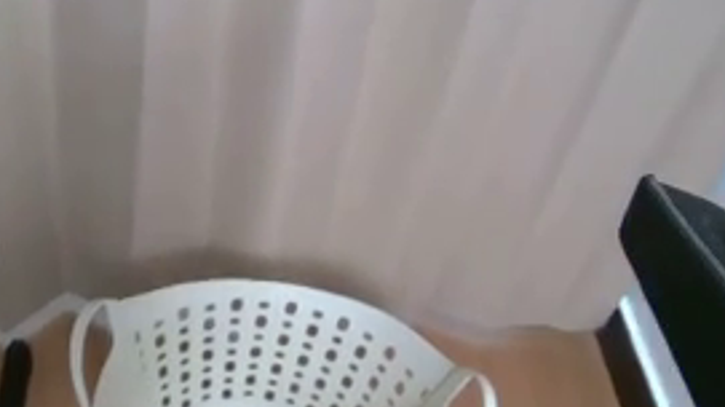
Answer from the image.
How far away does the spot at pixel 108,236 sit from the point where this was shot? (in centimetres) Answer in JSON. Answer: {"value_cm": 121.6}
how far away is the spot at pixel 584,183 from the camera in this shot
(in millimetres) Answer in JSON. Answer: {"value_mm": 1284}
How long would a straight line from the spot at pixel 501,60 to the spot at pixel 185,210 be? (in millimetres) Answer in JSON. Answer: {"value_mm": 463}
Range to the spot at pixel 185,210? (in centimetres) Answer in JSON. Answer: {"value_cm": 118.9}
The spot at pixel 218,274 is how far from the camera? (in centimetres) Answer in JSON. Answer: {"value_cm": 132.6}
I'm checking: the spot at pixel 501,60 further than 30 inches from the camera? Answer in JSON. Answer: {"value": true}
